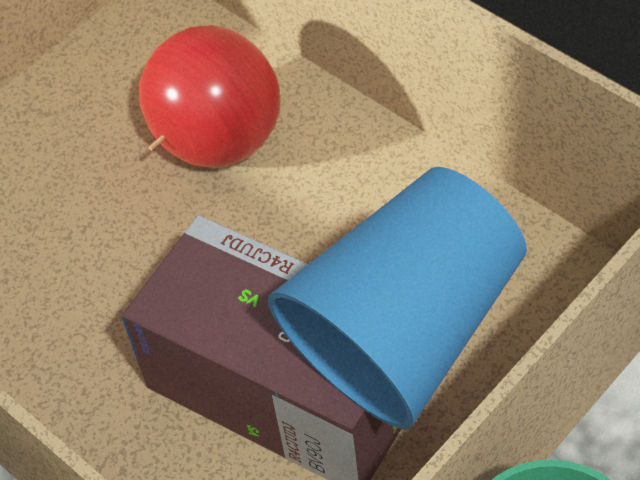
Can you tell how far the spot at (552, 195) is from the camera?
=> 75 cm.
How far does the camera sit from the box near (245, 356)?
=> 64 cm.
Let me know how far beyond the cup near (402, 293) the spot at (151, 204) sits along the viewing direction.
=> 22 cm.
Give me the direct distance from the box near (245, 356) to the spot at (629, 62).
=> 68 cm.
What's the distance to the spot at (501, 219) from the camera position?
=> 59 cm.
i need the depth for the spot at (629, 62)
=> 121 cm.
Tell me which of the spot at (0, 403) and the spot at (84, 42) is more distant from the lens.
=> The spot at (84, 42).
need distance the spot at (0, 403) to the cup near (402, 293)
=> 17 cm.
